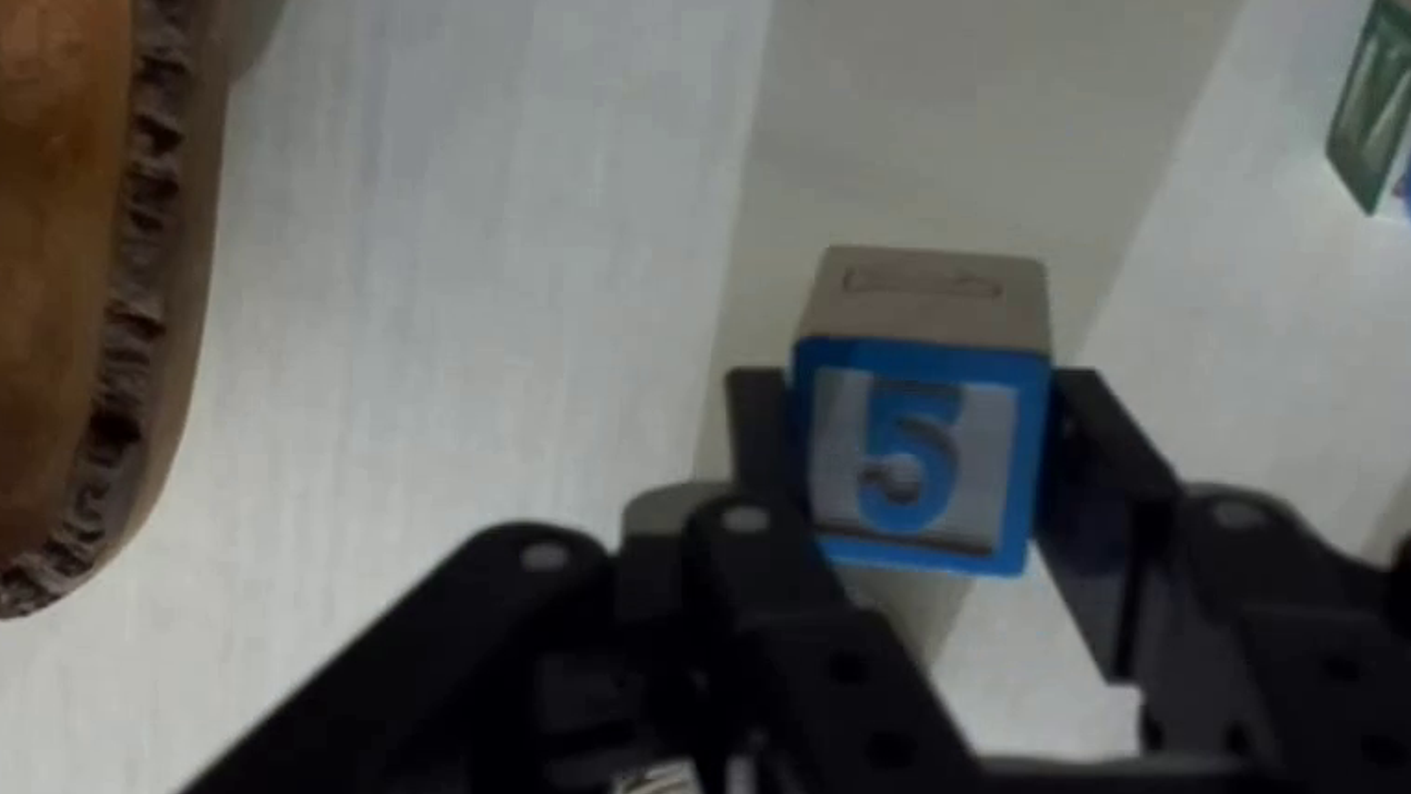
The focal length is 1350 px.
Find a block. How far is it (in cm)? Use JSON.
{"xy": [918, 355], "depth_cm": 15.3}
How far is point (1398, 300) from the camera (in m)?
0.246
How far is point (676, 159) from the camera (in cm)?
25.7
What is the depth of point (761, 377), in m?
0.162
